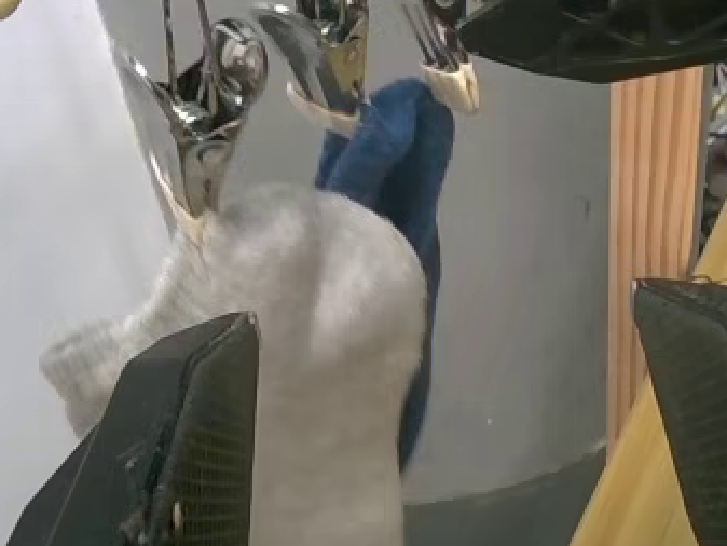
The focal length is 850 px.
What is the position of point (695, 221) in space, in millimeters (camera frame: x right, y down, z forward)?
(192, -30, 483)

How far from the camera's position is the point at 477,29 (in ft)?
0.51

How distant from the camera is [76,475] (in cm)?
7.1

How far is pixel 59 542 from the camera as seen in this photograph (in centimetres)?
6.5

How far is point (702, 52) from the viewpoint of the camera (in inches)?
5.72

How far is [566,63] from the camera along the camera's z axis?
0.15 meters

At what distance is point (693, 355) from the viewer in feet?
0.29

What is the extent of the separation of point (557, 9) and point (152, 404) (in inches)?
4.07

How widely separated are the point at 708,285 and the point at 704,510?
0.090ft

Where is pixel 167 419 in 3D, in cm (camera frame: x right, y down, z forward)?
(-1.7, 1.3, 7.5)

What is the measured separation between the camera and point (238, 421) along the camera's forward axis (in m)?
0.09

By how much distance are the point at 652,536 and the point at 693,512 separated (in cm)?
25.3

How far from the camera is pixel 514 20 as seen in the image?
0.15 meters
